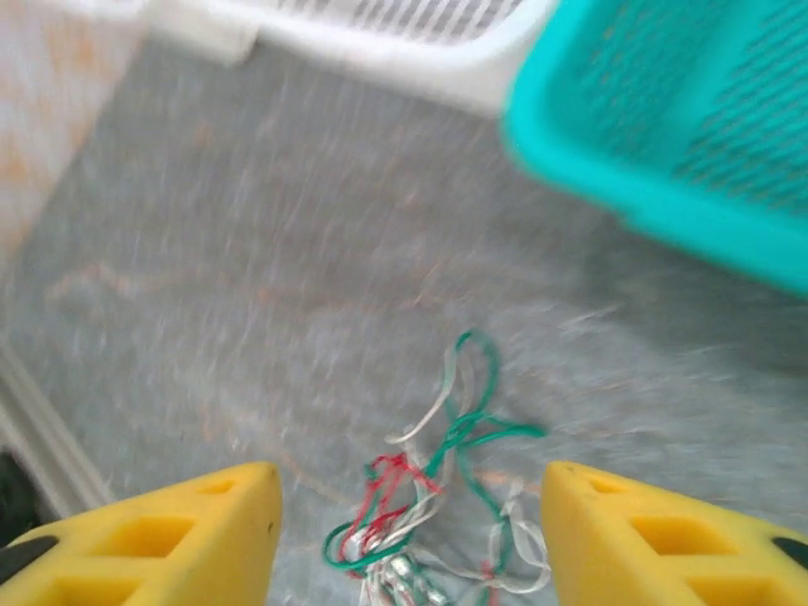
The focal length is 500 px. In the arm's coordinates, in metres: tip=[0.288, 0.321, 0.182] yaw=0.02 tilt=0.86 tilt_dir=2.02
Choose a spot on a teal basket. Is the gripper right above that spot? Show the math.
Teal basket: at (660, 107)
Spot straight below the gripper: (561, 465)
Gap right in the picture ≈ 0.068 m
Gap up in the picture ≈ 0.168 m
Picture right, in the arm's axes = (cos(yaw), sin(yaw)) = (cos(0.02), sin(0.02)) = (1.000, 0.020)
Picture up, in the arm's axes = (-sin(yaw), cos(yaw)) = (-0.020, 1.000)
Move = gap right · picture right + gap up · picture up = 0.068 · (1.000, 0.020) + 0.168 · (-0.020, 1.000) = (0.065, 0.169) m
Target = tip + move = (0.288, 0.321) + (0.065, 0.169) = (0.353, 0.490) m
Distance to move = √(0.065² + 0.169²) = 0.181 m
Lined up (within 0.02 m)? 0.181 ≥ 0.02, so no
